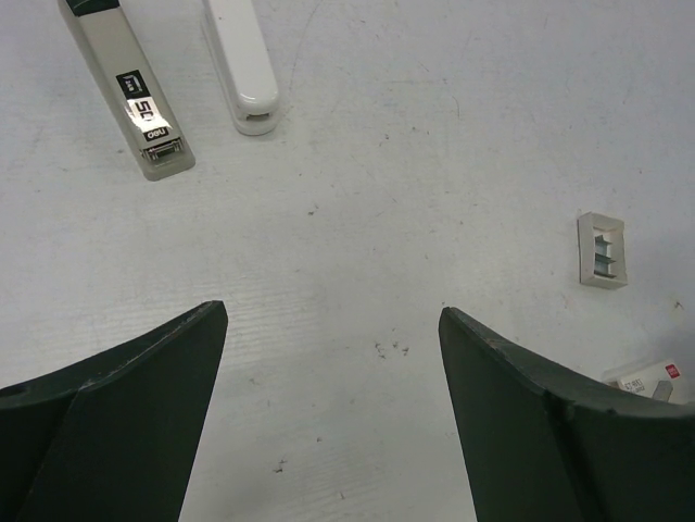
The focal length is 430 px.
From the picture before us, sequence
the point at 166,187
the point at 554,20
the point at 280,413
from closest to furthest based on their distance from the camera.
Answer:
1. the point at 280,413
2. the point at 166,187
3. the point at 554,20

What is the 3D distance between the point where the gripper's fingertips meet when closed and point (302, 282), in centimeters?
12.2

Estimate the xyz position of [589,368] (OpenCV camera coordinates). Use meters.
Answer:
(0.171, 0.072, 0.297)

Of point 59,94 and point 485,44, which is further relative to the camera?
point 485,44

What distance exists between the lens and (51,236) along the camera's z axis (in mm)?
244

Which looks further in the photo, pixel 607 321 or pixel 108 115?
pixel 607 321

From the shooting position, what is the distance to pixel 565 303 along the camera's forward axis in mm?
307

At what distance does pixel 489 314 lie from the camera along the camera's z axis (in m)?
0.292

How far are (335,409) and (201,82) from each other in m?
0.234

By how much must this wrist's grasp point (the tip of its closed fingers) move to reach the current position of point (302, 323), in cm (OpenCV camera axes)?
(-2.1, 1.8, 11.3)

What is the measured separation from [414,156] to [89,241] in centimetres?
22.1

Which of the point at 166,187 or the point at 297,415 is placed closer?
the point at 297,415

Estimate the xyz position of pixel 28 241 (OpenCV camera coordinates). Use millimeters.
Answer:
(-181, -14, 241)

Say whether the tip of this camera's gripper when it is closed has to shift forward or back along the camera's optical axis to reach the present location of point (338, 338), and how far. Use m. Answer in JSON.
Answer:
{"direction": "forward", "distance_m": 0.115}

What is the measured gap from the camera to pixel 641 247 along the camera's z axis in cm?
33.7

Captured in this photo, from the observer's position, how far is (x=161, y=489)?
101 millimetres

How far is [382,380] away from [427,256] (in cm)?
8.9

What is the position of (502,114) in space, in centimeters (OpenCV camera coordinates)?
(12.7, -12.2, 34.4)

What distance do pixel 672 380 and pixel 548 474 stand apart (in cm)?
29.5

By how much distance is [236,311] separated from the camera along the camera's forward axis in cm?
25.5

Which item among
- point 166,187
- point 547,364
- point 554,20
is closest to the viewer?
point 547,364

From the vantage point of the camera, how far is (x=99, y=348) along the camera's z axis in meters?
0.234

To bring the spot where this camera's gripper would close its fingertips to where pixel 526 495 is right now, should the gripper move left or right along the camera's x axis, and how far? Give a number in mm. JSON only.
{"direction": "right", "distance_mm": 38}

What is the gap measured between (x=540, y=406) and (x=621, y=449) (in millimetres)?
21

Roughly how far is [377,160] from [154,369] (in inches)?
9.47

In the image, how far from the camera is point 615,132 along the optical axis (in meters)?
0.366

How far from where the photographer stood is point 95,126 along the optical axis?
26.7 cm
